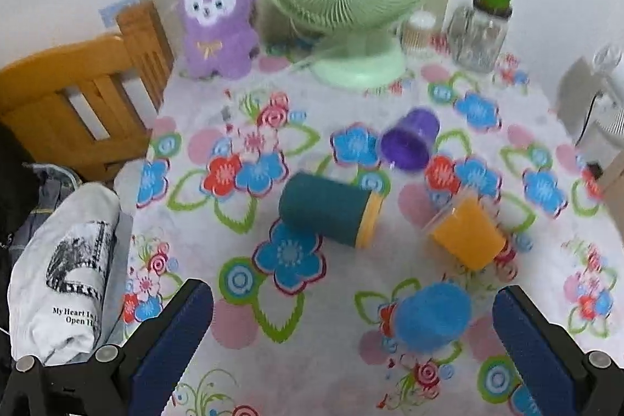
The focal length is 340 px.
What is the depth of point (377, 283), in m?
0.371
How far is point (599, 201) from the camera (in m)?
0.443
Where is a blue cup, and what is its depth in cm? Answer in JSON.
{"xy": [433, 316], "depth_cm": 27.5}
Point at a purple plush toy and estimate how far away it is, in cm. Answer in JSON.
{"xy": [219, 15], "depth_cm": 45.8}
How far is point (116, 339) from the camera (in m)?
0.424
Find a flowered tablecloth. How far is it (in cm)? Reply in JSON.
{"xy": [326, 380], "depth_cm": 31.0}
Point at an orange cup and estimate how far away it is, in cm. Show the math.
Position in the image: (468, 234)
Edges: (450, 254), (491, 216)
Size in the image = √((491 - 450)² + (254 - 216)²) = 56 px
Actual size ≈ 6.3 cm
Depth = focal length · actual size / size in the image = 340 · 6.3 / 56 = 38.2 cm
